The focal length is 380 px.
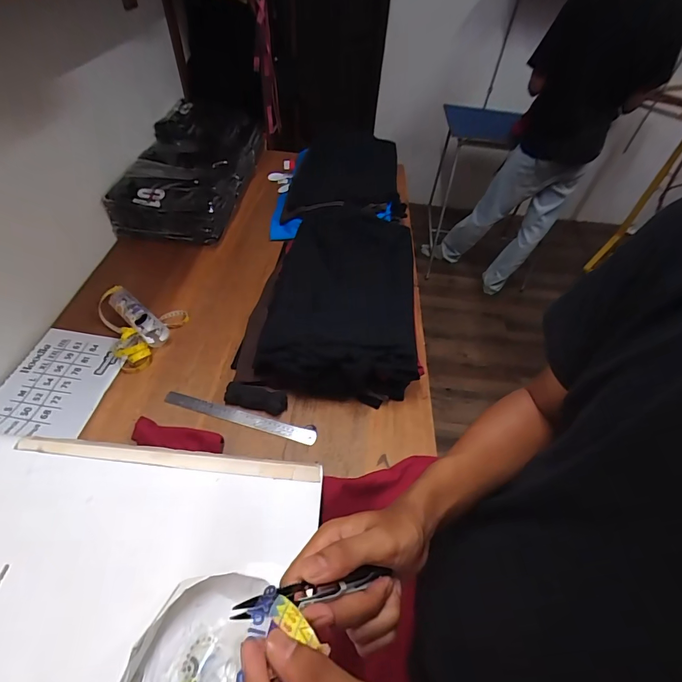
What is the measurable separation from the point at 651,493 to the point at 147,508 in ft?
1.860

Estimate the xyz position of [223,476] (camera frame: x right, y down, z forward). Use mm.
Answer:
(-168, 193, 539)

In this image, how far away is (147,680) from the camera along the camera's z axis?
393mm

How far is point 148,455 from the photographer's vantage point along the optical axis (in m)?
0.544

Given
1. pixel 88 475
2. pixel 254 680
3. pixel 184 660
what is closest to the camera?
pixel 254 680

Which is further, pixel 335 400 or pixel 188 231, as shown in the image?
pixel 188 231

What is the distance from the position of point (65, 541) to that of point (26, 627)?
0.274ft

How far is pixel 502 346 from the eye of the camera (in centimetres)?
212.1

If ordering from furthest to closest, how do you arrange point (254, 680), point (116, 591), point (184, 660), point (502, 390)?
point (502, 390)
point (116, 591)
point (184, 660)
point (254, 680)

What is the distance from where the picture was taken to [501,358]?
2.047 m

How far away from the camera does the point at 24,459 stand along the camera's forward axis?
52.1 cm

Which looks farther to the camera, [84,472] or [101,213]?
[101,213]

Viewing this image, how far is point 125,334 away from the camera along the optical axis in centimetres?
85.5

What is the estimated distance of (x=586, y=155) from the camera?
1760mm

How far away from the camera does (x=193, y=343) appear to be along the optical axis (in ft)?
2.921

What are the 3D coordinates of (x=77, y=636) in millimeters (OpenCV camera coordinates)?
(-289, 324, 416)

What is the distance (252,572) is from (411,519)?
0.275 meters

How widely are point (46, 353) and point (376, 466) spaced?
0.763 m

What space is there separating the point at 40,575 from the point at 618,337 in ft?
2.108

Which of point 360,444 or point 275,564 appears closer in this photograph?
point 275,564

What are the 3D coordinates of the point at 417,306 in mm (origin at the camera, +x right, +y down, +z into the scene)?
(211, -95, 1049)

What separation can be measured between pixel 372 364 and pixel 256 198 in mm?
818

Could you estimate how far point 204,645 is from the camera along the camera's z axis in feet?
1.347
